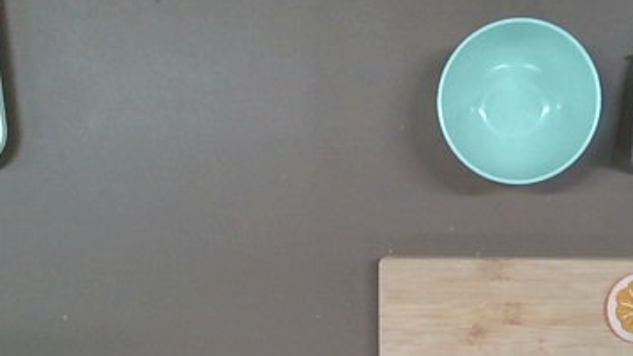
The span of the green bowl at pixel [518, 85] from edge to edge is 4.7 in.
From the viewpoint of this photo, the green bowl at pixel [518, 85] is 21.1 in away.
